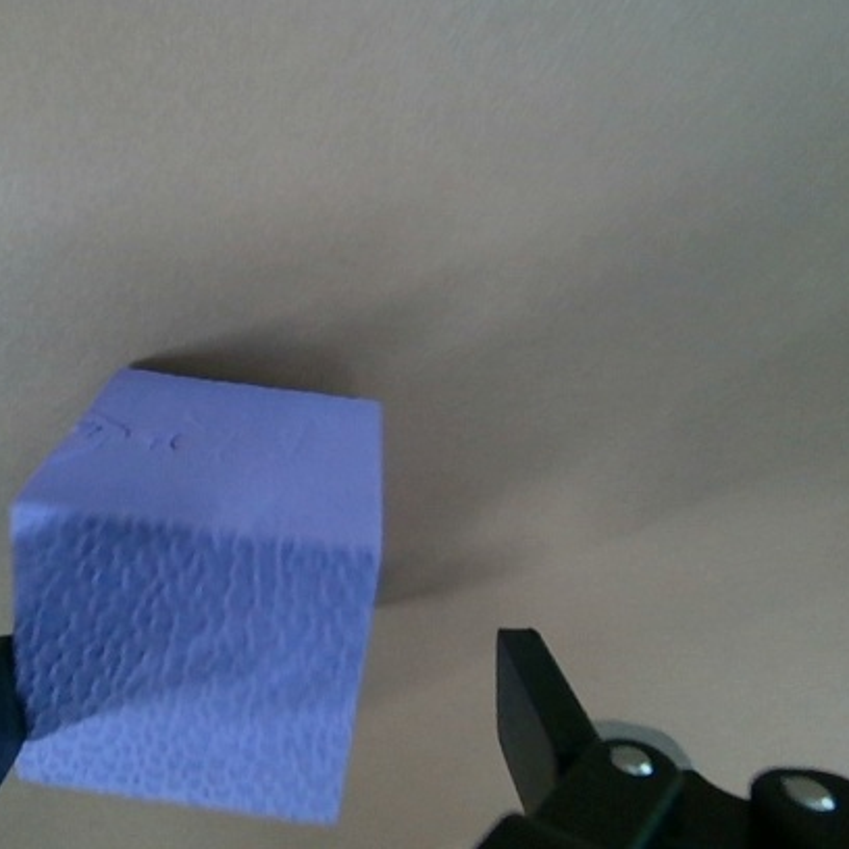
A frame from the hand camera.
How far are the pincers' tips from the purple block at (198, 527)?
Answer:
4.9 cm.
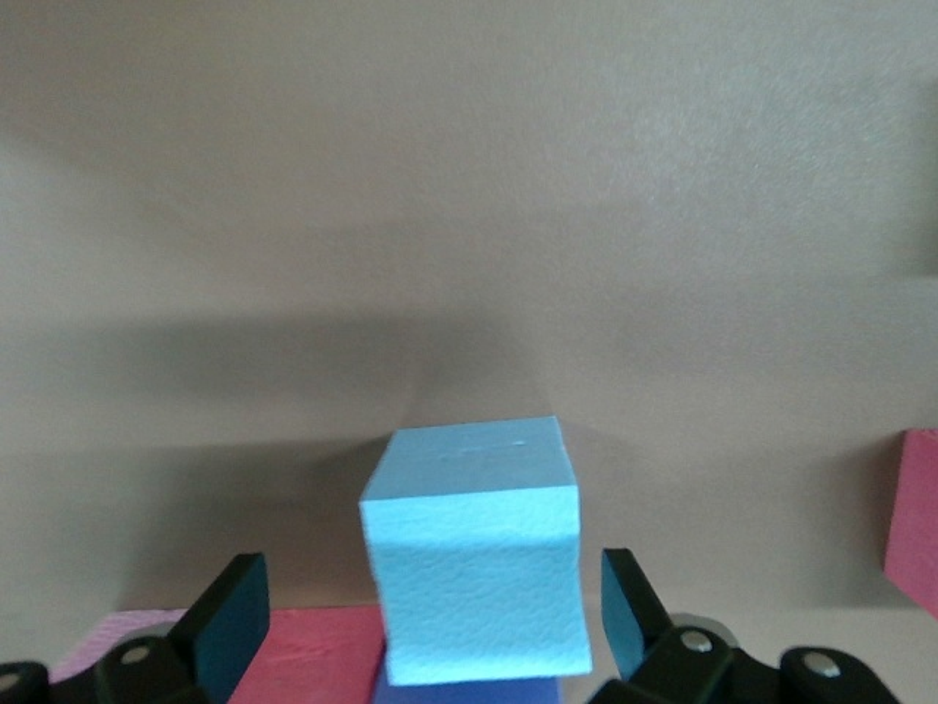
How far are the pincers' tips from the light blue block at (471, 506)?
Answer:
3.1 cm.
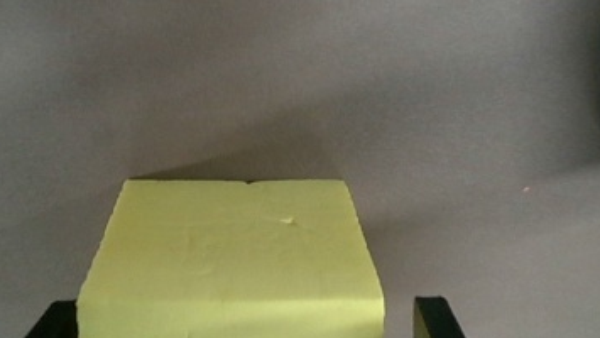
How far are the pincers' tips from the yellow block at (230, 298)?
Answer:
4.3 cm.
